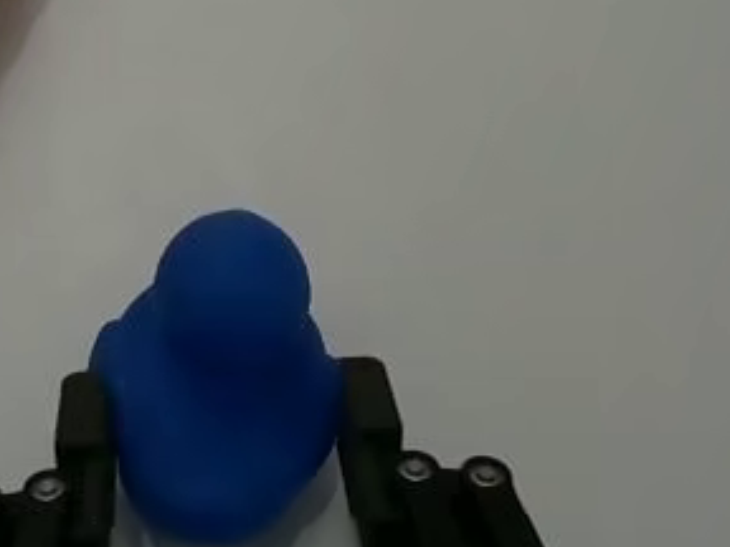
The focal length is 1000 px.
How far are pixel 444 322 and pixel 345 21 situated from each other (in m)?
0.08

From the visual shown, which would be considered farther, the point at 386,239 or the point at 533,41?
the point at 533,41

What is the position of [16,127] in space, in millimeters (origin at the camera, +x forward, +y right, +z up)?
(214, -78, 32)

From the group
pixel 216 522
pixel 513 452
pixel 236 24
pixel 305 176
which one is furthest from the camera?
pixel 236 24

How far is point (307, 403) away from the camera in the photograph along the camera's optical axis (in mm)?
171

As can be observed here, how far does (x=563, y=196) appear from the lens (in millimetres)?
228

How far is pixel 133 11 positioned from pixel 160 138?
0.133ft

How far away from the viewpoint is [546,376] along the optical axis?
0.673 feet

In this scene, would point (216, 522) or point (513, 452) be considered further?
point (513, 452)

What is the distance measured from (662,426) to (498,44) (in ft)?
0.32

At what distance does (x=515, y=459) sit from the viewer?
195 mm

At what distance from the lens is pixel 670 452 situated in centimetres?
20.1

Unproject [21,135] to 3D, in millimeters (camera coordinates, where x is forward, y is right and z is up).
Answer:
(214, -77, 31)

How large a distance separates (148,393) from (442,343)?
0.218 feet

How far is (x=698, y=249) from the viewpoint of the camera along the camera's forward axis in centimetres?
22.6

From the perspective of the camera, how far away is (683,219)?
22.9 cm

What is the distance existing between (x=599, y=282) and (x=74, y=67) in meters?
0.13

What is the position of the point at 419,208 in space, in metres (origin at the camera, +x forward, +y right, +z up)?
(0.221, 0.011, 0.014)

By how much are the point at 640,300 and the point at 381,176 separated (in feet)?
0.19

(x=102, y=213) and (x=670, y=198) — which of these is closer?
(x=102, y=213)

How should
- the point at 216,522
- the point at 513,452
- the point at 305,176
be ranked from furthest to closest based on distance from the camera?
the point at 305,176 > the point at 513,452 > the point at 216,522

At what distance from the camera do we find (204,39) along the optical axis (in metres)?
0.24

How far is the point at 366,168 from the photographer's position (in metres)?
0.22
